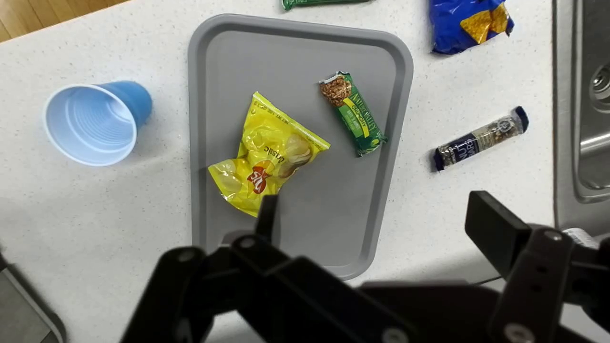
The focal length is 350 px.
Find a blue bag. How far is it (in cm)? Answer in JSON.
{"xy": [457, 25], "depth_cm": 43.8}
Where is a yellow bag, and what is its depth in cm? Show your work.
Position in the image: (268, 152)
Endpoints: (230, 204), (292, 119)
Size in pixels = √((292 − 230)² + (204 − 119)²) = 105 px
True size ≈ 14.7 cm
Distance = focal length × true size / size in pixels = 350 × 14.7 / 105 = 49.0 cm
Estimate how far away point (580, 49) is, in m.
0.51
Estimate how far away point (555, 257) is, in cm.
9.5
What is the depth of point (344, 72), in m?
0.49
